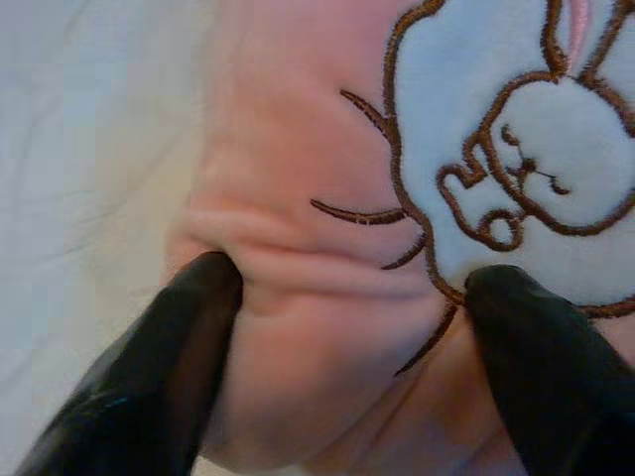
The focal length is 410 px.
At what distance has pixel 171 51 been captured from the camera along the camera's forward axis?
27.6cm

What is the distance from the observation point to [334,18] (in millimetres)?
89

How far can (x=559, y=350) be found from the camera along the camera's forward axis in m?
0.068

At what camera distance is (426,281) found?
0.318ft

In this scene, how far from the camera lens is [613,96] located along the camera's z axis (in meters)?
0.089

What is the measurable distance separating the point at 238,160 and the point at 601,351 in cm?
8.1

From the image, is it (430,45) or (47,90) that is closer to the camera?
(430,45)

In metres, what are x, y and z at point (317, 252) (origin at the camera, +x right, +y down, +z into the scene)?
(-0.001, 0.003, 0.091)

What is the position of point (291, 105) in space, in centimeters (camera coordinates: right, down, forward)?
(-0.7, -3.0, 9.2)

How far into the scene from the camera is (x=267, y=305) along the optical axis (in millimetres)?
89

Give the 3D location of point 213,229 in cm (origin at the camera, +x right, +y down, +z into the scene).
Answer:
(-2.6, -0.2, 9.7)

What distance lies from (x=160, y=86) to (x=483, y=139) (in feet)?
0.755

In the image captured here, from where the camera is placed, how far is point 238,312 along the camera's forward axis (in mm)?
90

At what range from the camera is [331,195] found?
0.301 feet

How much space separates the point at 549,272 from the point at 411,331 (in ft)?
0.119

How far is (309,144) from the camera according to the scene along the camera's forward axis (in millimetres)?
92

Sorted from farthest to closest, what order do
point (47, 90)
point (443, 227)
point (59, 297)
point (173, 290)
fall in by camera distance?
point (47, 90) > point (59, 297) > point (443, 227) > point (173, 290)

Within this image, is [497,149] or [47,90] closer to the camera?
[497,149]

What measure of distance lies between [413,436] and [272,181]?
69 mm

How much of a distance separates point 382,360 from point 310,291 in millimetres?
23

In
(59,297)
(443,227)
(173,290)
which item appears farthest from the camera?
(59,297)

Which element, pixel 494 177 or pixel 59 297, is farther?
pixel 59 297

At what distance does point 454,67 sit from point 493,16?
1.3cm
